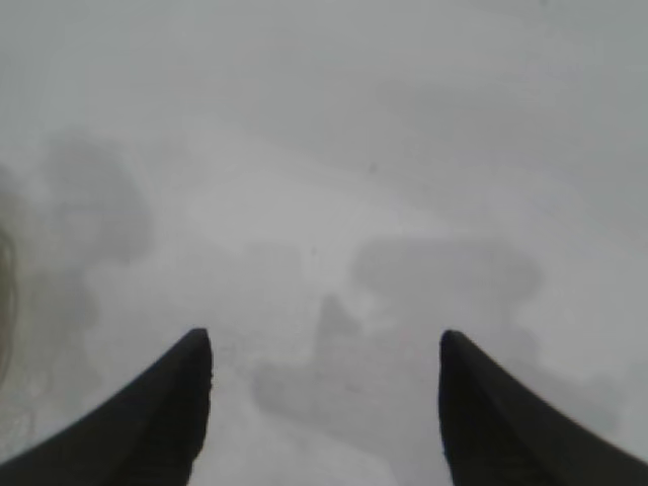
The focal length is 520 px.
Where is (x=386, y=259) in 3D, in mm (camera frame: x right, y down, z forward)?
(31, 14, 272)

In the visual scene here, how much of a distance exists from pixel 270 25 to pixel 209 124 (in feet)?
0.229

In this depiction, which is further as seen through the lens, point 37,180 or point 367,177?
point 37,180

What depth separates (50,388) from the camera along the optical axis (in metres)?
0.302

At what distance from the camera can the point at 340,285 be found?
27.5 centimetres

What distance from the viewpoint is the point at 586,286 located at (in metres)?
0.249

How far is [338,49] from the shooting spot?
11.84 inches

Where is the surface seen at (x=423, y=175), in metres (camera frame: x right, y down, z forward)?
(0.051, -0.031, 0.276)

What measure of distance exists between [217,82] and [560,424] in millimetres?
281

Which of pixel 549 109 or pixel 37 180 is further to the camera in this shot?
pixel 37 180

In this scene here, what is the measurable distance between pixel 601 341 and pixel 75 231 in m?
0.295

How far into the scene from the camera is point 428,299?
26.4cm

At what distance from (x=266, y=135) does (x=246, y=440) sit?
168 millimetres

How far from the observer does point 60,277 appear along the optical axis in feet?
1.030

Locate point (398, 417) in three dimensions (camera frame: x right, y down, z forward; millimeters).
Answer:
(35, 91, 257)

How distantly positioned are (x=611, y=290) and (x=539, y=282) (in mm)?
32

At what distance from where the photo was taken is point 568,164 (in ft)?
0.857

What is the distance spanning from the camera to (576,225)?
255 millimetres

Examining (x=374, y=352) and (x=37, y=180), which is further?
(x=37, y=180)

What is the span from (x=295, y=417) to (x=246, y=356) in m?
0.041

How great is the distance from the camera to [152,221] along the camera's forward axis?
307mm
